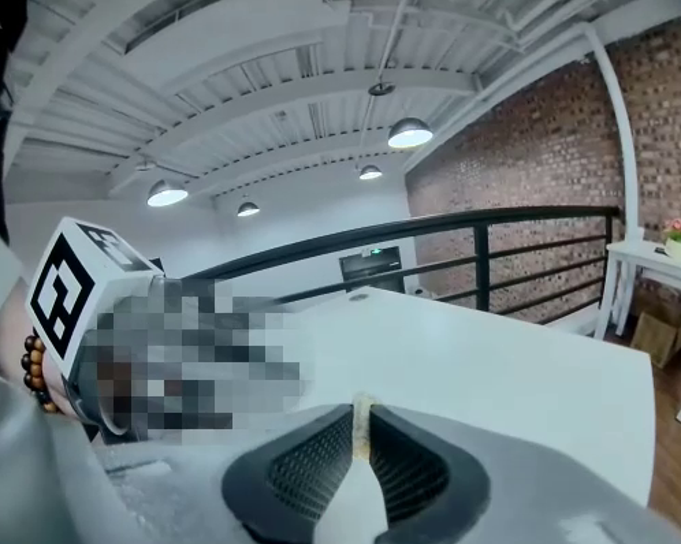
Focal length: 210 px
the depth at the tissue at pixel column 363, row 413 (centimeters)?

The camera is 9.3 centimeters from the tissue at pixel column 363, row 413.

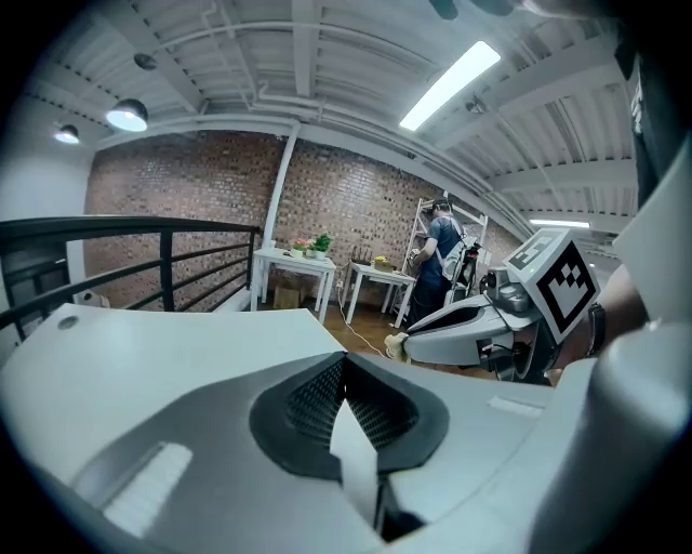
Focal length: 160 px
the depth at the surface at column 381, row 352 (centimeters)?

The camera is 169.3 centimeters from the surface at column 381, row 352.

